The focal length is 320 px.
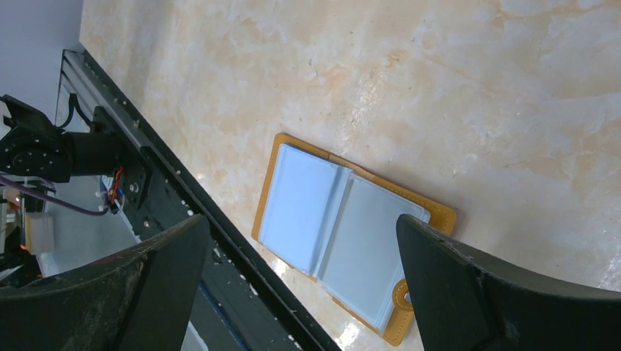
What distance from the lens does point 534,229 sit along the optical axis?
0.168 meters

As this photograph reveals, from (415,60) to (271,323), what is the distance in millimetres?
258

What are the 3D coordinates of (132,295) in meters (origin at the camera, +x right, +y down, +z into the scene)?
(-0.047, 0.031, 0.083)

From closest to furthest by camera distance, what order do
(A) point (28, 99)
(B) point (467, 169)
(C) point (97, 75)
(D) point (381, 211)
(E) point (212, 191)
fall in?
(B) point (467, 169), (D) point (381, 211), (E) point (212, 191), (C) point (97, 75), (A) point (28, 99)

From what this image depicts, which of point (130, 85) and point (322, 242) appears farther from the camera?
point (130, 85)

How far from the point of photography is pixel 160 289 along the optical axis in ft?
0.323

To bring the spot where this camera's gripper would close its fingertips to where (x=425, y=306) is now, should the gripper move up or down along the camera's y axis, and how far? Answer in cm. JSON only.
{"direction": "down", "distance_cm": 2.6}

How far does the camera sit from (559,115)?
15.9cm

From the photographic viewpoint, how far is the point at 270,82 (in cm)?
28.0

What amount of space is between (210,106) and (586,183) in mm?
313

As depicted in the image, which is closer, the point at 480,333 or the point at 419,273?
the point at 480,333

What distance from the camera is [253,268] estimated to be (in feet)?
1.049

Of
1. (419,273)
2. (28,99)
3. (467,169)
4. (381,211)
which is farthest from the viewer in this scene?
(28,99)

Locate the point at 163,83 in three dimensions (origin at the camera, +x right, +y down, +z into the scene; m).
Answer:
(-0.184, -0.118, 0.394)

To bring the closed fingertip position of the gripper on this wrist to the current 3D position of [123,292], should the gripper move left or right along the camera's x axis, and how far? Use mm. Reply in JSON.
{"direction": "left", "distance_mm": 43}

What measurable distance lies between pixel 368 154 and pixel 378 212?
43 mm

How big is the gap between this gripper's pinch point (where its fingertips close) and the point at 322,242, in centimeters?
10.1

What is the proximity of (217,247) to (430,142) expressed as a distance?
9.78 inches

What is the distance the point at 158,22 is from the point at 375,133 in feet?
1.094

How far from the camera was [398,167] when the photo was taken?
213mm

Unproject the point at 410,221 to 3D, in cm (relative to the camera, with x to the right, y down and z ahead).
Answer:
(4.2, 1.8, 13.3)

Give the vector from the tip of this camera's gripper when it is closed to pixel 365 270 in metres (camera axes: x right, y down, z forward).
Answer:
(0.042, 0.043, 0.069)

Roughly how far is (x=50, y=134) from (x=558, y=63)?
50.3 centimetres

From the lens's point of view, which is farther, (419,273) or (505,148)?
(505,148)

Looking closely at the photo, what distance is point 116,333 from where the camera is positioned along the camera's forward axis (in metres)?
0.076

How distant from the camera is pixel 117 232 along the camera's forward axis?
1.629ft

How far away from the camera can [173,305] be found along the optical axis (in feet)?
0.358
